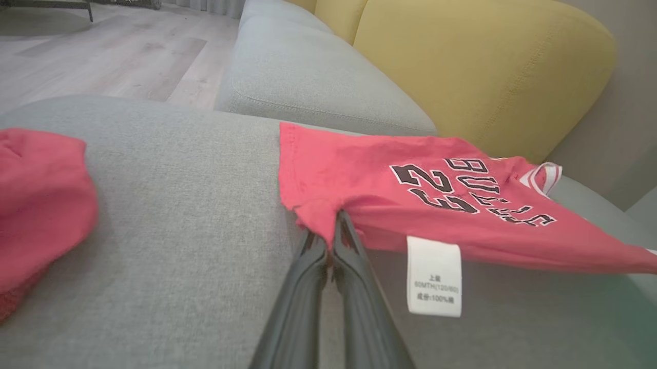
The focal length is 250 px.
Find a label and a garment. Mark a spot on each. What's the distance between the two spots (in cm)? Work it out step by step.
Label: pixel (434, 290), depth ≈ 10.6 cm
Garment: pixel (418, 186), depth ≈ 28.6 cm
Difference in the image plane ≈ 7.7 cm
Depth difference = 28.6 - 10.6 = 18.0 cm
Total distance = √(difference in the image plane² + depth difference²) = √(7.7² + 18.0²) = 19.6 cm
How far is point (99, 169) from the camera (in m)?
0.206
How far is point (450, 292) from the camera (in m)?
0.107
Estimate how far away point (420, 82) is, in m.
0.828
